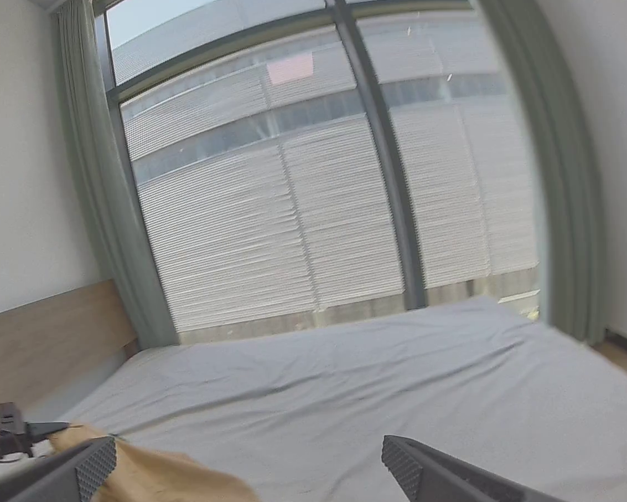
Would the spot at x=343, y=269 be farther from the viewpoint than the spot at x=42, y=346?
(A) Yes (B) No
A

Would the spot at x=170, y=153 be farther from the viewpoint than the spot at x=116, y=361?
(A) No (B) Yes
B

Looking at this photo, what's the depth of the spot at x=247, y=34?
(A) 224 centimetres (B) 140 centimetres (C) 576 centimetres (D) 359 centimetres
B

